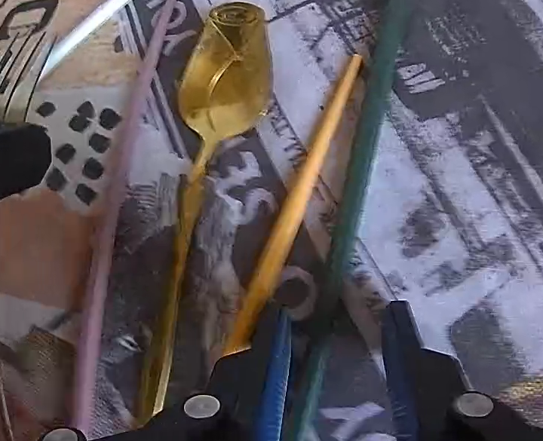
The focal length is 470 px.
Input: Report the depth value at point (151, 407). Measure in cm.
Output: roughly 12.8 centimetres
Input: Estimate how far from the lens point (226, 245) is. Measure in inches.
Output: roughly 5.5 inches
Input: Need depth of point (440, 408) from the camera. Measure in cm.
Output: roughly 7.6 centimetres
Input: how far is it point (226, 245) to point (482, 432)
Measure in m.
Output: roughly 0.091 metres
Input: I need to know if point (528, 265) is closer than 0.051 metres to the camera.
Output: no
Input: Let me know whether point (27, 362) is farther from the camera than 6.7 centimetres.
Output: yes
